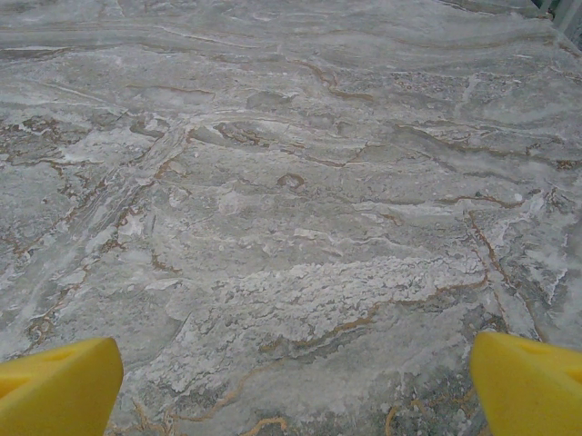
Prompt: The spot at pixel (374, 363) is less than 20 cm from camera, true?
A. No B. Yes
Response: B

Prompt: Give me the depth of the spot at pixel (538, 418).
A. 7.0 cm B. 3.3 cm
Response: A

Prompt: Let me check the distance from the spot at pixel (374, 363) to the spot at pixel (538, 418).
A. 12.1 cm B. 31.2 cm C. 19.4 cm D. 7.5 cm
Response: D

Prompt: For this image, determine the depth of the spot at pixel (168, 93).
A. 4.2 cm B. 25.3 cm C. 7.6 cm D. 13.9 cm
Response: B

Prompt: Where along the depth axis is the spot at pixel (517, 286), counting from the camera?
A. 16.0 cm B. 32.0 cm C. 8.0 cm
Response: A

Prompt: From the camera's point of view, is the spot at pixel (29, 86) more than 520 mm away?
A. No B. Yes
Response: A

